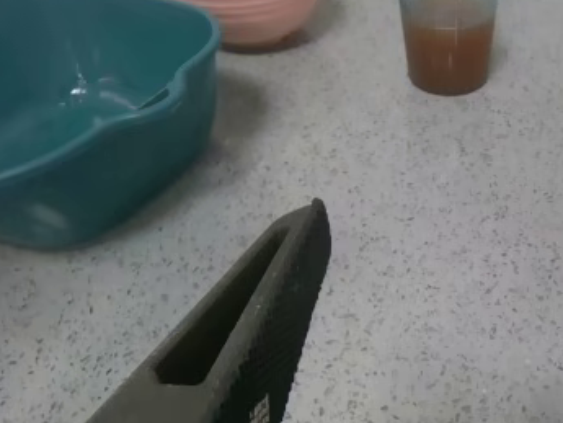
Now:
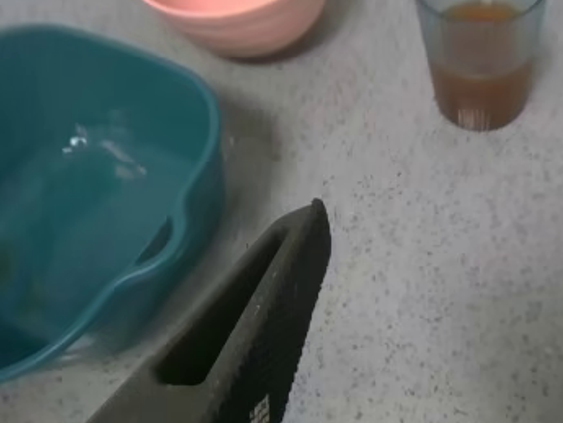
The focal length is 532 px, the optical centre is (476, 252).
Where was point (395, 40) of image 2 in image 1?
[374, 41]
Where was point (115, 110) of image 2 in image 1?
[116, 64]
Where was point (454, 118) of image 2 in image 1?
[424, 85]
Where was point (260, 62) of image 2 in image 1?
[252, 53]
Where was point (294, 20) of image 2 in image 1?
[288, 7]
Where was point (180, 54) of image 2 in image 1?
hidden
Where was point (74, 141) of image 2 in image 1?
[74, 91]
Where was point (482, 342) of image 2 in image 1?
[453, 234]
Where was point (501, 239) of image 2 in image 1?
[469, 164]
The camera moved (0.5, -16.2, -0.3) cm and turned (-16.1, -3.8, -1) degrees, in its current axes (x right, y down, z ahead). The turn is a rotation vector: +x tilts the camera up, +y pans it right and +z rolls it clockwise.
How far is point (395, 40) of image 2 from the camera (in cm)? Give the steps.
Match in image 1: (374, 41)
Lens distortion: small
Without the rotation = (374, 41) rotated by (16.1, 3.8, 1) degrees = (402, -158)
Shift in y = -158 − 40 = -198 px
Pixels from centre = -158 − 252 = -410 px
Depth = (focal length × move down − pixels from centre × move ahead) / shift = (532 × (-16.2) − (-410) × (-0.3)) / (-198) = (-8618.4 − 123) / (-198) = -8741.4 / (-198) = 44.1 cm
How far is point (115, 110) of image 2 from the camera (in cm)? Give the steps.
Match in image 1: (116, 64)
Lens distortion: small
Without the rotation = (116, 64) rotated by (16.1, 3.8, 1) degrees = (120, -121)
Shift in y = -121 − 110 = -231 px
Pixels from centre = -121 − 252 = -373 px
Depth = (focal length × move down − pixels from centre × move ahead) / shift = (532 × (-16.2) − (-373) × (-0.3)) / (-231) = (-8618.4 − 111.9) / (-231) = -8730.3 / (-231) = 37.8 cm
